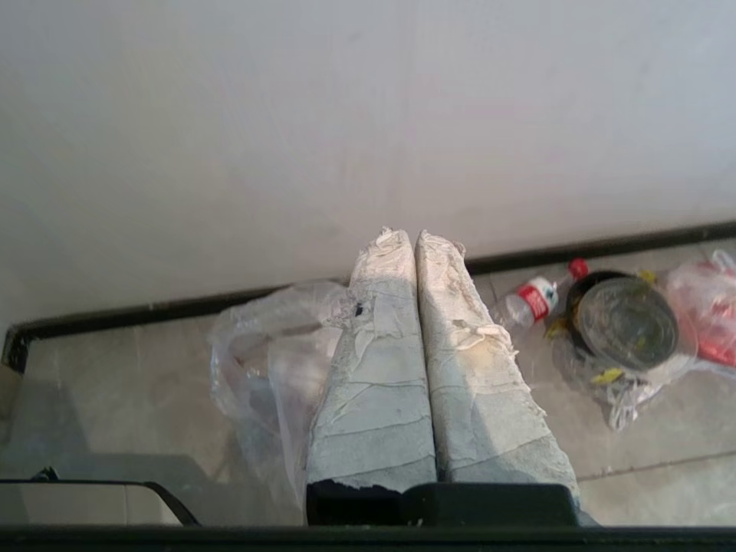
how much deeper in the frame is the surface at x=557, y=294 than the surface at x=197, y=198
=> 19.0 centimeters
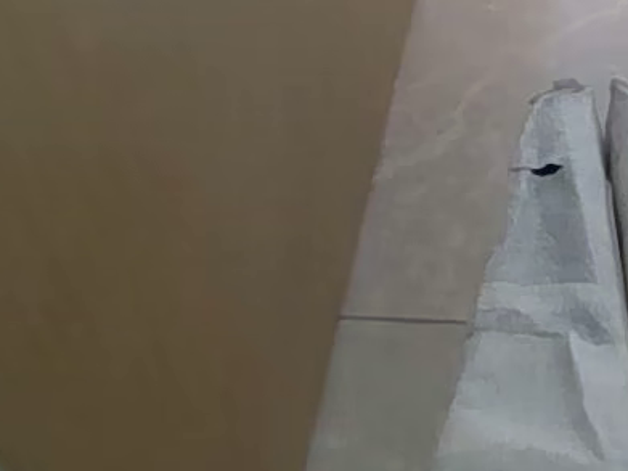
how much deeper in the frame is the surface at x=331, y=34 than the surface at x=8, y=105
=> 49.6 centimeters
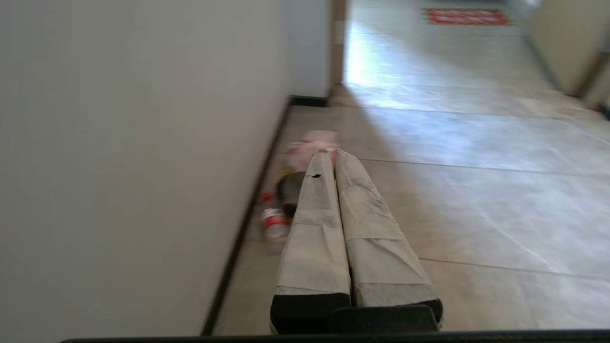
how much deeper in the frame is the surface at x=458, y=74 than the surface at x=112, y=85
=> 127.1 centimeters
